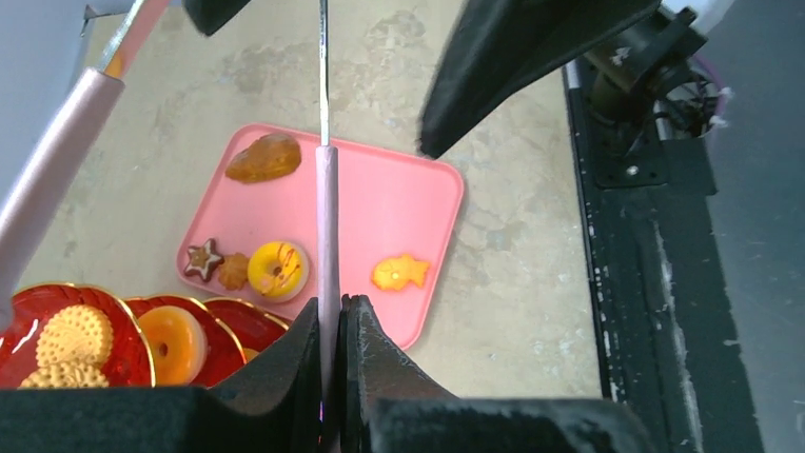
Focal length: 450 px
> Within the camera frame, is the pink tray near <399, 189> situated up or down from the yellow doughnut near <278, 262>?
up
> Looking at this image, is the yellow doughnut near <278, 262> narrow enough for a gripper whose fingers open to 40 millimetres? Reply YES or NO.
NO
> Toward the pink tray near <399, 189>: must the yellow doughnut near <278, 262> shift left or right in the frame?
right
